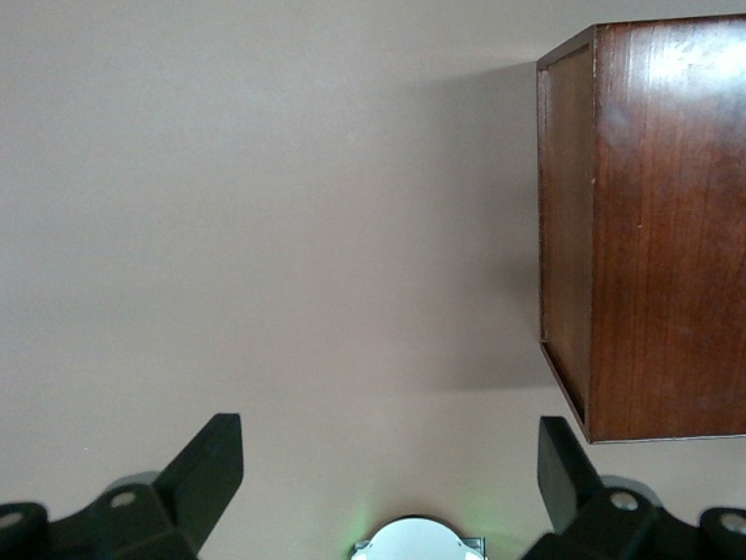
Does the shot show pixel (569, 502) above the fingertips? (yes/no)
no

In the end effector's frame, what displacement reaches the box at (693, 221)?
right 8.8 in, then up 2.6 in, then forward 9.3 in

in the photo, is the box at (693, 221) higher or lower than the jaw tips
higher

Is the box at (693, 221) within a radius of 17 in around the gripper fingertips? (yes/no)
yes

